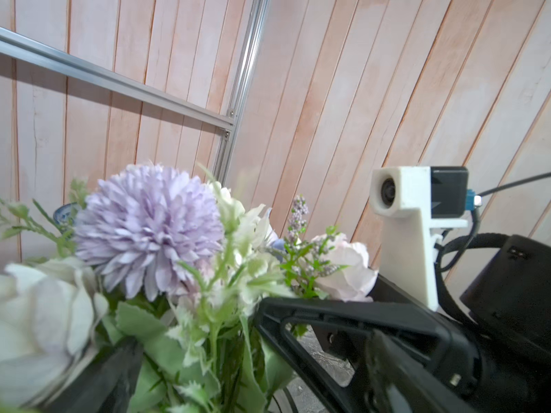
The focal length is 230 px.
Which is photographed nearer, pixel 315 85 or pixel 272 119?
pixel 315 85

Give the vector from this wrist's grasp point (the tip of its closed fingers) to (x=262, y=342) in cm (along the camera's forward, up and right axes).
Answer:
(1.9, -0.9, 0.4)

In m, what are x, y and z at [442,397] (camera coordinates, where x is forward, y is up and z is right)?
(0.064, -0.047, 0.043)

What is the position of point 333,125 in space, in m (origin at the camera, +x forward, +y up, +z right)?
(0.627, 0.197, 0.147)

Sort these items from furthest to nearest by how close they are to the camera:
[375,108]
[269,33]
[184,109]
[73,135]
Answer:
1. [269,33]
2. [375,108]
3. [184,109]
4. [73,135]

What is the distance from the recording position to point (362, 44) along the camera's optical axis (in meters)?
0.590

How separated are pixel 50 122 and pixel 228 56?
0.461 m

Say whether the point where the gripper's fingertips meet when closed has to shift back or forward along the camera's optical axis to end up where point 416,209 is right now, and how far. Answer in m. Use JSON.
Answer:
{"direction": "forward", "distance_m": 0.059}

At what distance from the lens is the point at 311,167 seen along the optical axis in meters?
0.658

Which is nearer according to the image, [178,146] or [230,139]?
[178,146]

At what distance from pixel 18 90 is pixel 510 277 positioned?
616 mm

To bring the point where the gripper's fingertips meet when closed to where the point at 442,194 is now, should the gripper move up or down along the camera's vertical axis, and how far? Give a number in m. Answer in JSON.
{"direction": "up", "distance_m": 0.060}

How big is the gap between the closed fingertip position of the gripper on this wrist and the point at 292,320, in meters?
0.025

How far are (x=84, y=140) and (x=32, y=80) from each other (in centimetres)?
11.0

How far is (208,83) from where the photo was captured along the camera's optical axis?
628 millimetres

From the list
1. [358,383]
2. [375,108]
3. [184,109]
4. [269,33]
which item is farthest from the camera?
[269,33]

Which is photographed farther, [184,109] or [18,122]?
[184,109]

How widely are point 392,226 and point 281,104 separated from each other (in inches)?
23.23

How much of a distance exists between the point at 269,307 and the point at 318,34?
704 mm

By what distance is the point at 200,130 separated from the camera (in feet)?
2.163

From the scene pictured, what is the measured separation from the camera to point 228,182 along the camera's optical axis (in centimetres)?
77.7

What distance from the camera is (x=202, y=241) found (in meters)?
0.098

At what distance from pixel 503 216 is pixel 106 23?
82.6 centimetres

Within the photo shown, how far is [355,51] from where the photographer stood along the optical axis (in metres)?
0.597

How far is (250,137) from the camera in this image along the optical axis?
0.731 m

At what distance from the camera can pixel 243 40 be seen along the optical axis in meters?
0.679

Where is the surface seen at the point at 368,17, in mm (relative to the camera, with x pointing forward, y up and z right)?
(582, 415, 214)
